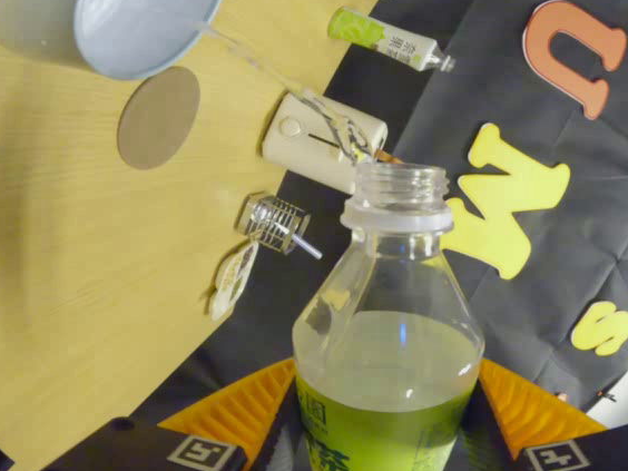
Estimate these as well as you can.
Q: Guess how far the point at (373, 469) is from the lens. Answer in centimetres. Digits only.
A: 9.6
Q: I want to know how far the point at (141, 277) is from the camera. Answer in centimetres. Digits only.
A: 47.3
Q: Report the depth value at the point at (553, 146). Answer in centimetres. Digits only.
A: 67.0
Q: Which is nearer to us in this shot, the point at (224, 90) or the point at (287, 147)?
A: point at (224, 90)
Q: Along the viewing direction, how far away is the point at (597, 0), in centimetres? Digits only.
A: 47.1
